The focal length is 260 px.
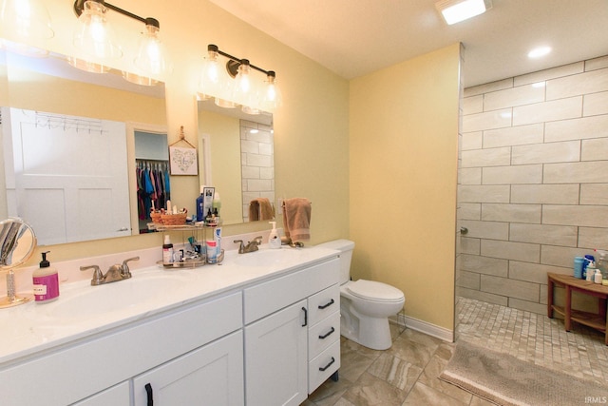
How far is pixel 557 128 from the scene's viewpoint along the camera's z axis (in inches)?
96.4

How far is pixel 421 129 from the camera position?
2.28 meters

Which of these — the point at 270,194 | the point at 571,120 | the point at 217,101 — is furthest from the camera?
the point at 571,120

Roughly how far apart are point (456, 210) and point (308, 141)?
1363mm

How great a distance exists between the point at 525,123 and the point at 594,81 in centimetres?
53

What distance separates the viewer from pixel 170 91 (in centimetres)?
144

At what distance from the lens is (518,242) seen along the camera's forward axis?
2.68 m

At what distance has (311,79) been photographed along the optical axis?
7.52ft

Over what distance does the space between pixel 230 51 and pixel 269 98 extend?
37cm

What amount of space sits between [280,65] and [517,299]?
3.24m

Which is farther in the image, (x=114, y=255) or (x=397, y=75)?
(x=397, y=75)

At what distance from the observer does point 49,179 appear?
3.69 ft

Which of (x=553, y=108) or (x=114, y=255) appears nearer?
(x=114, y=255)

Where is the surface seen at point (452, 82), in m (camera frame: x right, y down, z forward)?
(1.20, -0.97, 2.09)

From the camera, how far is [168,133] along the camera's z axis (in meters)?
1.44

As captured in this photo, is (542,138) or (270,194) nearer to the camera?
(270,194)

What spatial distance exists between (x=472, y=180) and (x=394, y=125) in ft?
4.10

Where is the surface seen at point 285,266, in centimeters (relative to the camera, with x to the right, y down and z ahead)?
(-10, 33, 136)

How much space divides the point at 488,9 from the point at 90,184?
2501mm

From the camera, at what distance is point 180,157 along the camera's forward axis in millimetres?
1479

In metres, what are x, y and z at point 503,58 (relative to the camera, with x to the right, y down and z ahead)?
(1.74, -1.26, 2.27)

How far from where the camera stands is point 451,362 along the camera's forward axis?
1.90 m

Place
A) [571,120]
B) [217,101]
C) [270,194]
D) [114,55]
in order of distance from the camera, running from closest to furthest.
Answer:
[114,55]
[217,101]
[270,194]
[571,120]
